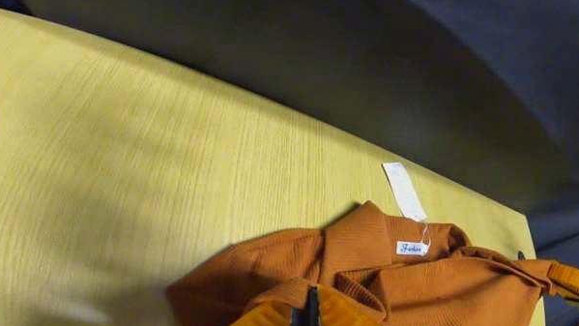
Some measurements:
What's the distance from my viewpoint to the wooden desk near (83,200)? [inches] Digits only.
6.2
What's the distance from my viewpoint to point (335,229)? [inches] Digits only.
8.8
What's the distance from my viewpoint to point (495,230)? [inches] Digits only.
16.6
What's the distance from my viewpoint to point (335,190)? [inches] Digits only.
10.5
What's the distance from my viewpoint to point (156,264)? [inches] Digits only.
6.4
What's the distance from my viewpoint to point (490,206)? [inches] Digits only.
17.5
